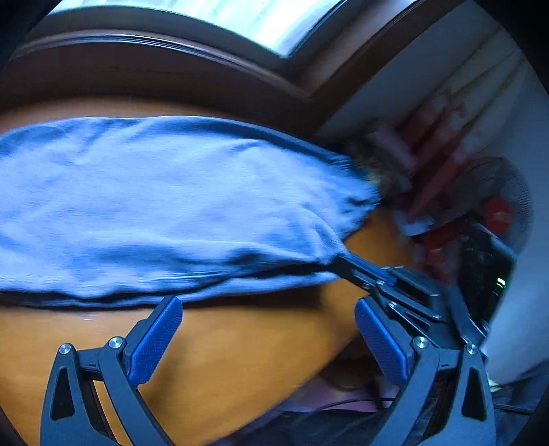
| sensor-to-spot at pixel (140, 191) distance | 16.7 cm. |
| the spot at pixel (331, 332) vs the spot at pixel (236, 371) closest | The spot at pixel (236, 371). |
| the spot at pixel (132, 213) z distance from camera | 15.2 cm. |
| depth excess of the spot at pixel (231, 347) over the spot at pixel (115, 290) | 3.7 cm. |
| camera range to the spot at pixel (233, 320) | 16.4 cm. |
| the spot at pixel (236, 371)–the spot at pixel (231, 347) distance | 2.0 cm. |
